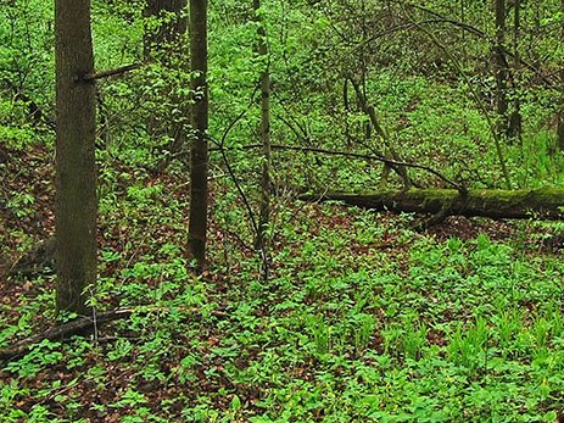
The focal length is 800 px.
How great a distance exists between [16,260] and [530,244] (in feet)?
16.5

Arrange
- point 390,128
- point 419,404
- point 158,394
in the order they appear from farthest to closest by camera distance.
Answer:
point 390,128
point 158,394
point 419,404

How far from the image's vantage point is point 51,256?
7.84 m

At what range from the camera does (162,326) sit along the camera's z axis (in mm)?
6305

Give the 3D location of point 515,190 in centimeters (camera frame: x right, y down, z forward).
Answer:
(271, -24, 895)

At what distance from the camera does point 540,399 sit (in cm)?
455

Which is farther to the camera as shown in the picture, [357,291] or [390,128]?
[390,128]

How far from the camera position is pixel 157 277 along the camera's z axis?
7195 mm

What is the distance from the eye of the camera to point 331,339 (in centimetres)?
592

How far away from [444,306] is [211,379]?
79.0 inches

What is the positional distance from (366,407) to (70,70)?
3206mm

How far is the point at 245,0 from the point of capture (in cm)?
1006

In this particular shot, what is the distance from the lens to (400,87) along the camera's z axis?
44.8 ft

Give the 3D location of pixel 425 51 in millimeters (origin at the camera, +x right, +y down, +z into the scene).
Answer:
(2169, -2414, 11757)

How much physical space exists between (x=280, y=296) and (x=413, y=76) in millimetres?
7504

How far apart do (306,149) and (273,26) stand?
130 cm

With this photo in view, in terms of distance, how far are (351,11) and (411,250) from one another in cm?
411

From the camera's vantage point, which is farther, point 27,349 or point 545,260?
point 545,260

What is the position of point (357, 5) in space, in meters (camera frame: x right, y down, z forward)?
(1.07, -2.91, 11.11)

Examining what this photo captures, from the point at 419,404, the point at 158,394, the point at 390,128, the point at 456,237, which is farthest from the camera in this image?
the point at 390,128

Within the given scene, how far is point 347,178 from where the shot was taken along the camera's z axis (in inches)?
402

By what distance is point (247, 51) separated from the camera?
7594 mm
